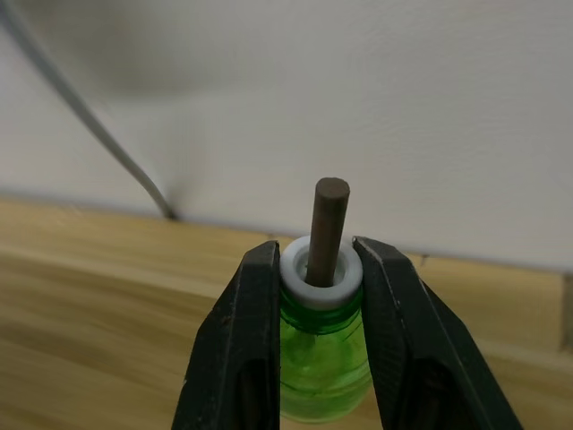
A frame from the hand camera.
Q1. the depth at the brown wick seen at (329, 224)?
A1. 75 millimeters.

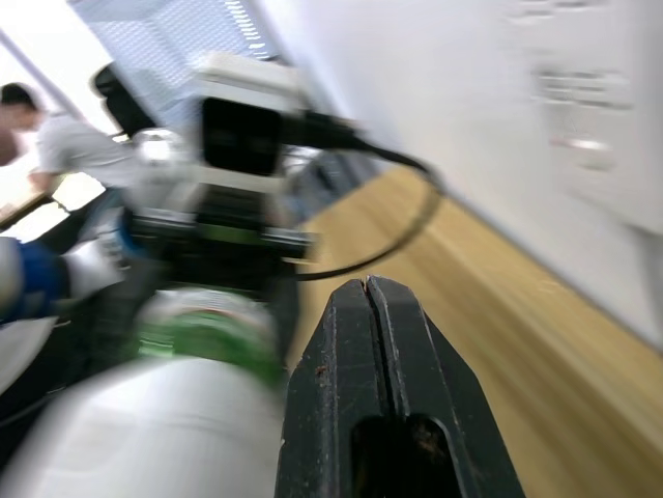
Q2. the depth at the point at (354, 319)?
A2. 76 millimeters.

